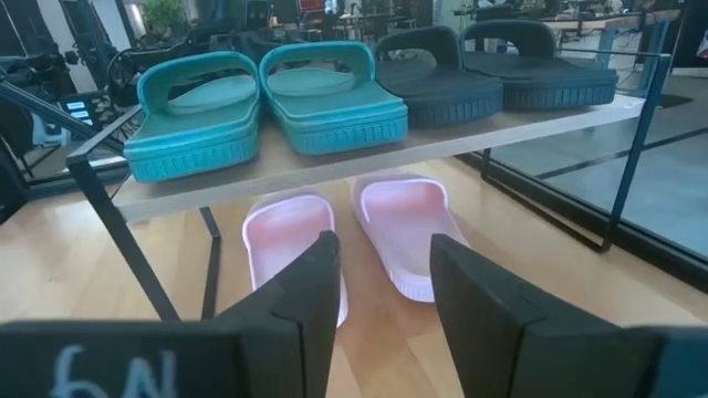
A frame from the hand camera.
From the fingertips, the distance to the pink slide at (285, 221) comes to 295 mm.
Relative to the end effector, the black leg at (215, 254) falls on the left.
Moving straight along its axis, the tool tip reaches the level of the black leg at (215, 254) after 269 mm.
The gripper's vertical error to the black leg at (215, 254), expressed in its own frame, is 153 mm down.
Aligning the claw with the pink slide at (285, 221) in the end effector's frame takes 85 mm left and 107 mm down.
